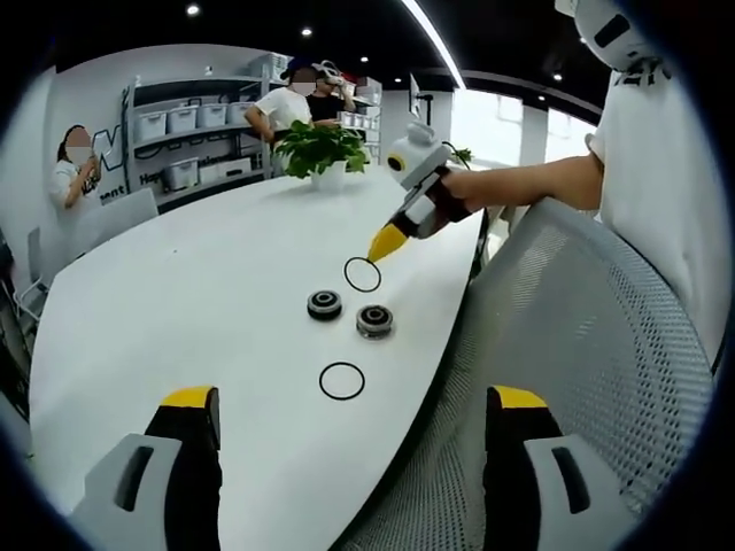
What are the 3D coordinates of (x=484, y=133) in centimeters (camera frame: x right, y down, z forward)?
(268.0, -327.6, 420.0)

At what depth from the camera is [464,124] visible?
430.1 centimetres

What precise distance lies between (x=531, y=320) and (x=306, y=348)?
23.2cm

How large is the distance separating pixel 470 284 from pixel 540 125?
19.392ft

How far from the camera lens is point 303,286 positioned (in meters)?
0.353

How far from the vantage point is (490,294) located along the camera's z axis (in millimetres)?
295

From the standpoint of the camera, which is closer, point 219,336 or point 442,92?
point 219,336

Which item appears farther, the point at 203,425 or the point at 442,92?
the point at 442,92

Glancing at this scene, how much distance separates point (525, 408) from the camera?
0.241 feet

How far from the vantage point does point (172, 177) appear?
1593mm

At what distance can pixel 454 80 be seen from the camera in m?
3.690

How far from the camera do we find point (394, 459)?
0.152 meters

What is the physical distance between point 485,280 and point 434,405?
0.694 ft

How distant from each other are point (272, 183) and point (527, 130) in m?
5.550

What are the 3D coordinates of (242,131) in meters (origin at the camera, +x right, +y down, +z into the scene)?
(-1.360, -1.684, 2.114)

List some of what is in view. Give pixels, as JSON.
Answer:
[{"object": "pinched ring", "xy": [363, 274]}]

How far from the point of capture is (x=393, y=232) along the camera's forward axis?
10.32 inches

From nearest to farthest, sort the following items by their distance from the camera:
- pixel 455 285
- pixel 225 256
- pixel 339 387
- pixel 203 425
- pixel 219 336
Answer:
pixel 203 425, pixel 339 387, pixel 219 336, pixel 455 285, pixel 225 256
